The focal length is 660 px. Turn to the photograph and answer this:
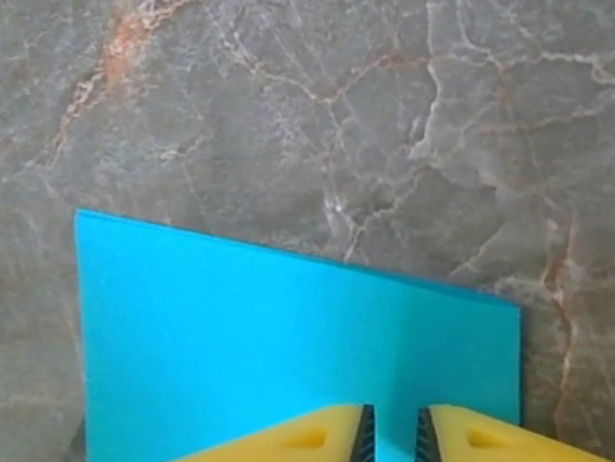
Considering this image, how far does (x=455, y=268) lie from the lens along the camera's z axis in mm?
86

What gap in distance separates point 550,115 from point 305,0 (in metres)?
0.039

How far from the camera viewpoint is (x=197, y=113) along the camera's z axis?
111 mm

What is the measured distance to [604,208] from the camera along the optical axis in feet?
0.236

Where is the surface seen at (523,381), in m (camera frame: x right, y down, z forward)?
(0.028, 0.019, 0.083)

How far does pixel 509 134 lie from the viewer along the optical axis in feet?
0.254

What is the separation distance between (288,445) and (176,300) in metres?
0.050

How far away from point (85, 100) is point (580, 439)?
104 mm

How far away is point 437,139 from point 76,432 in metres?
0.113

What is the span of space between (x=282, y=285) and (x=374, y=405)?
2.3cm

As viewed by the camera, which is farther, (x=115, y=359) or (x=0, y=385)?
(x=0, y=385)

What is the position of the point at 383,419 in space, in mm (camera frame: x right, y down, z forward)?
(11, 27, 98)

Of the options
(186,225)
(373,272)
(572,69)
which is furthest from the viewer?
(186,225)

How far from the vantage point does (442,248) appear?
0.087 metres

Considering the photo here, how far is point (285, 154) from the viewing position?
10.1 cm

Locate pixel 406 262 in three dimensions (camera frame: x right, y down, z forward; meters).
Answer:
(0.014, 0.004, 0.091)

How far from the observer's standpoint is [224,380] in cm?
11.9

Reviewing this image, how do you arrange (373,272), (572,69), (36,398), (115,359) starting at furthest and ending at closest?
(36,398)
(115,359)
(373,272)
(572,69)

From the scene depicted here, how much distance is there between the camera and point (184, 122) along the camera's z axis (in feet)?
0.373

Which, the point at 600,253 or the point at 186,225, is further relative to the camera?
the point at 186,225

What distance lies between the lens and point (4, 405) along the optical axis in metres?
0.175

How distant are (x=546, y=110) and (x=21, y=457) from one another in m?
0.156
